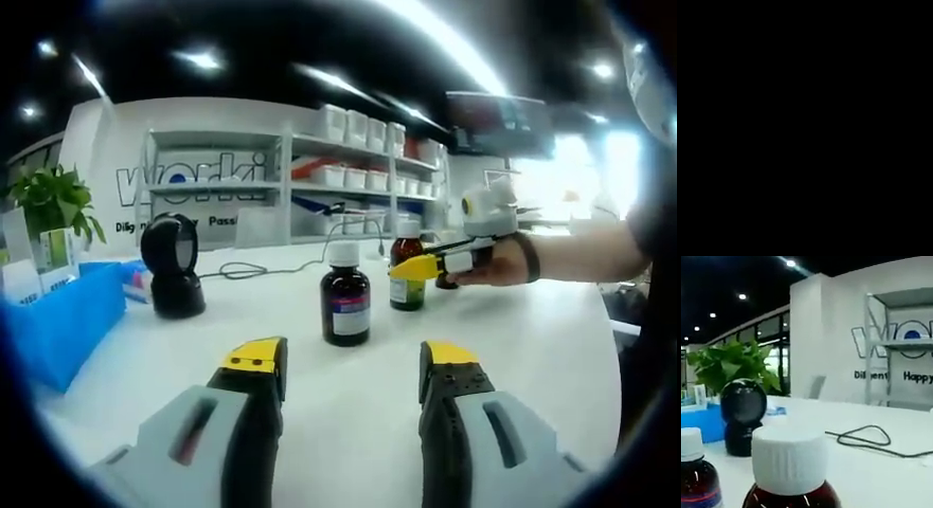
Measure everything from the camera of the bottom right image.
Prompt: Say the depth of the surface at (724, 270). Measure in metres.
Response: 3.14 metres

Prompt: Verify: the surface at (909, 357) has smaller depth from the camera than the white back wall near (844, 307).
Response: yes

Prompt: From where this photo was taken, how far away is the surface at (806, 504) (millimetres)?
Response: 68 millimetres

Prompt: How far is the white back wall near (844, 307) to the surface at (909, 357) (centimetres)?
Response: 125 centimetres

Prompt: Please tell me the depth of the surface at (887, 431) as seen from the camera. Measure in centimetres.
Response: 50 centimetres

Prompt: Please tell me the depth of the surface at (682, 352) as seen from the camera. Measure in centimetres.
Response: 575 centimetres

